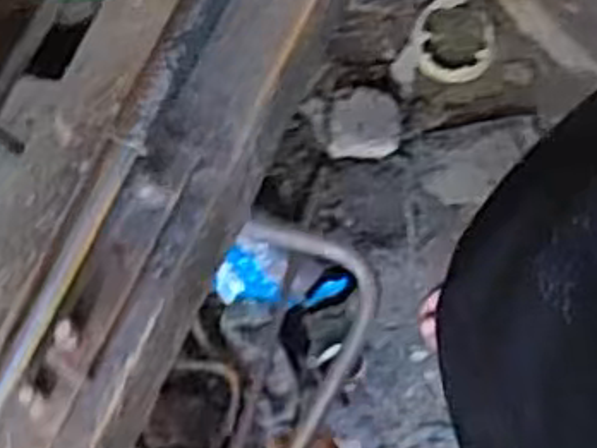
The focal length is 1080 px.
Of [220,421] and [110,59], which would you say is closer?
[110,59]

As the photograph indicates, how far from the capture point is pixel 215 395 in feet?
4.612

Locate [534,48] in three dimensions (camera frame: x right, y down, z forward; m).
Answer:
(0.313, -0.232, 1.418)

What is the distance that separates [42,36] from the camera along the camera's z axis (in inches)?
57.36

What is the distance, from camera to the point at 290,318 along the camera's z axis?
1372 mm

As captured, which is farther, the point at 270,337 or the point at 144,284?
the point at 270,337

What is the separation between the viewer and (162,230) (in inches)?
21.59

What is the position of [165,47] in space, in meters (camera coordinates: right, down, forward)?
(-0.061, -0.082, 0.501)

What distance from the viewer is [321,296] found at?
138.2cm

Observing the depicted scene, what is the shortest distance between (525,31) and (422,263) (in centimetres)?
34.1

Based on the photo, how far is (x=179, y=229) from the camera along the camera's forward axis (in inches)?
21.67

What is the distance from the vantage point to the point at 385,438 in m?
1.332

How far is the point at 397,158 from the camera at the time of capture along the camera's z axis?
4.610 feet

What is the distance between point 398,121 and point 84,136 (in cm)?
82.4

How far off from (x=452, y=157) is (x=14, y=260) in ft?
2.968

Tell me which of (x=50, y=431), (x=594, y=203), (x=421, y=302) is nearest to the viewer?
(x=594, y=203)

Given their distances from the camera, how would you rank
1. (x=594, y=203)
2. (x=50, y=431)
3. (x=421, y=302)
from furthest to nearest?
(x=421, y=302) > (x=50, y=431) > (x=594, y=203)

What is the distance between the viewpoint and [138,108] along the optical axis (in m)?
0.502

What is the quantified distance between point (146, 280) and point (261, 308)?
85.1cm

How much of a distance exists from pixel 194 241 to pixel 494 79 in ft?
3.118

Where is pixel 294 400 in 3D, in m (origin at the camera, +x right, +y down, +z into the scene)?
(-0.005, 0.221, 1.351)

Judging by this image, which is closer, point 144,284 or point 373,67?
point 144,284

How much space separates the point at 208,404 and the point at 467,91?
0.533 metres
